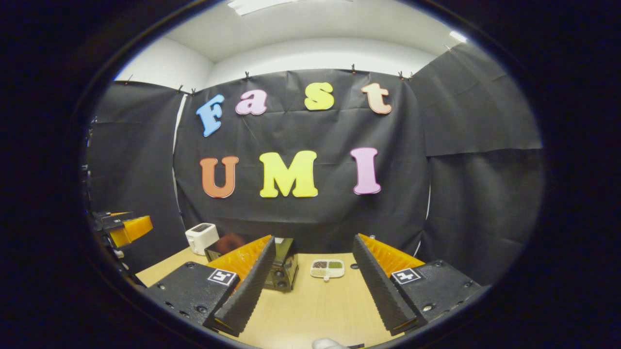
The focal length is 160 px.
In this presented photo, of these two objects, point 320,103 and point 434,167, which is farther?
point 320,103

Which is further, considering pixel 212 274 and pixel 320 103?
pixel 320 103

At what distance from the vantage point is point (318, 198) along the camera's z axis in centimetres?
88.0

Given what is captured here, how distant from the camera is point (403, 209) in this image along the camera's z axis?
80.9 centimetres

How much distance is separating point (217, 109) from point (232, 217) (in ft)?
2.695

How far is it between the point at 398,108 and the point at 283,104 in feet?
2.487

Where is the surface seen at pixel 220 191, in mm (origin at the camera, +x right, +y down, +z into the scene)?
(-560, 93, 830)

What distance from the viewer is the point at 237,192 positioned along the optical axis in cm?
84.7

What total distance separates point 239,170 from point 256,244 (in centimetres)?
83.7

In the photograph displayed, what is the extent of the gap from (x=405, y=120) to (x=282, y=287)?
3.939ft

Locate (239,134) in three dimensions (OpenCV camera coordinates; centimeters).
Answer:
(-45.2, -30.5, 87.1)

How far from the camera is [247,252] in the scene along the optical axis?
10.5 cm

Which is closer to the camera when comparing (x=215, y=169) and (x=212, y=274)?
(x=212, y=274)

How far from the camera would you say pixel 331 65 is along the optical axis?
920mm

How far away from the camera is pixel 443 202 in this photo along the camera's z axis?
2.096 ft

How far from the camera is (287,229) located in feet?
2.866

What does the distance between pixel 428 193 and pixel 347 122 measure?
724 mm

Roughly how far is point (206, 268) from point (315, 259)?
0.813 metres

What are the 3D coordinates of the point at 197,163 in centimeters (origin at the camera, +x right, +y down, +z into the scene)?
(-72.9, -10.6, 79.1)

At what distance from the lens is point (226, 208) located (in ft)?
2.703

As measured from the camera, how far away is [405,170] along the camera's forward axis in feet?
2.670
